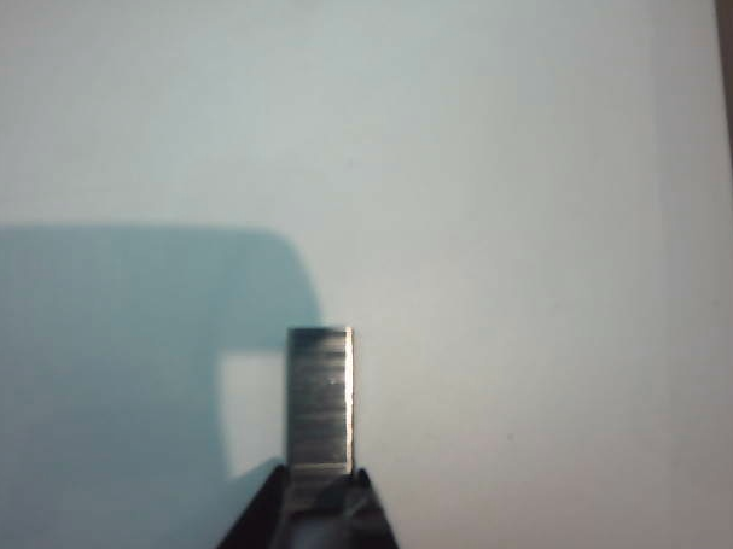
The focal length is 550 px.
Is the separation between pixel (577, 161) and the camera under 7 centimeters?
No.
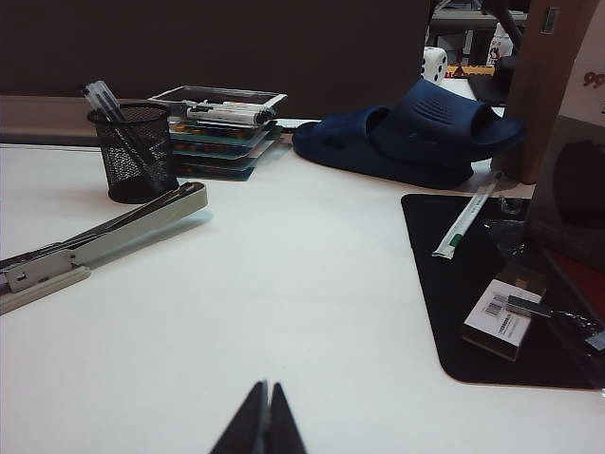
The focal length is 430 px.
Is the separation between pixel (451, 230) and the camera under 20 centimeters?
No.
